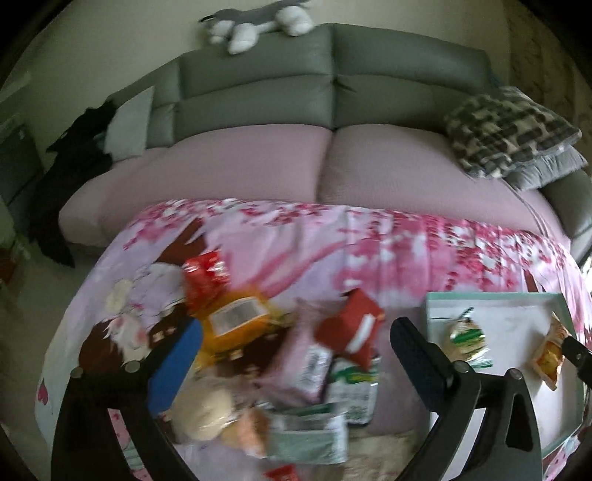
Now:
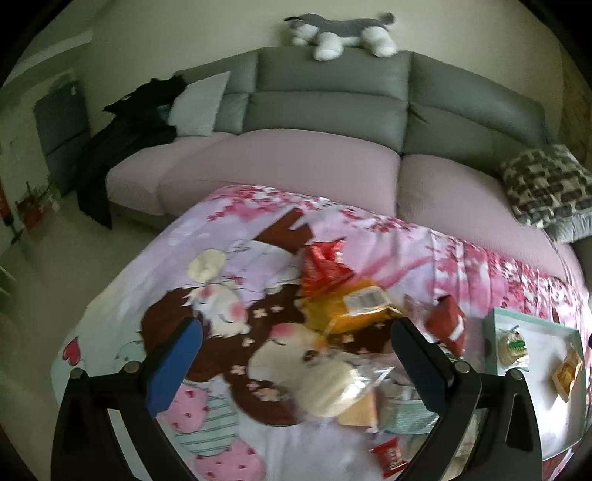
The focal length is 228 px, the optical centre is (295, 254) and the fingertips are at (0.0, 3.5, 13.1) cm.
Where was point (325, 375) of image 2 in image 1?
[189, 400]
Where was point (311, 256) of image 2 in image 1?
[186, 273]
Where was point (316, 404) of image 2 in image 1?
[188, 428]
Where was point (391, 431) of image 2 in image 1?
[282, 458]
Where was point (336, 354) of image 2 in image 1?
[201, 378]
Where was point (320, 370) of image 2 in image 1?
[186, 394]
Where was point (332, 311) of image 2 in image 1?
[204, 331]
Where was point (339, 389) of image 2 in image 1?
[203, 414]
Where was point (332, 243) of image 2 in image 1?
[208, 255]
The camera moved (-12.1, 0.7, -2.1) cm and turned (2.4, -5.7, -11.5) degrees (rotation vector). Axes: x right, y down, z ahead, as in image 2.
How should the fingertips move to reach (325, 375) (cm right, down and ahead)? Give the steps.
Same point in image 1: (189, 400)
Lens distortion: too large to triangulate
Depth by eye ≈ 16.9 cm
Right of the camera ≈ 2.5 cm
Down from the camera ≈ 10.0 cm
From the fingertips = (right, down, depth) - fingertips = (2.5, 10.0, 16.9) - (0.0, 3.5, 13.1) = (2.5, 6.5, 3.8) cm
Is that point where the fingertips would close? no
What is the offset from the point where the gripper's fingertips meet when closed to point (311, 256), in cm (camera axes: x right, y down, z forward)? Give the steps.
Same point in image 1: (186, 273)
Lens distortion: too large to triangulate
Depth by eye ≈ 27.0 cm
Right of the camera = (x - centre x) * depth / focal length = (311 - 295) * 27.0 / 228 = 1.9 cm
Down from the camera = (y - centre y) * depth / focal length = (256 - 254) * 27.0 / 228 = 0.2 cm
From the fingertips = (right, down, depth) - fingertips = (1.9, 0.2, 27.0) - (0.0, 3.5, 13.1) = (1.9, -3.3, 13.9) cm
Is that point where the fingertips would close? no
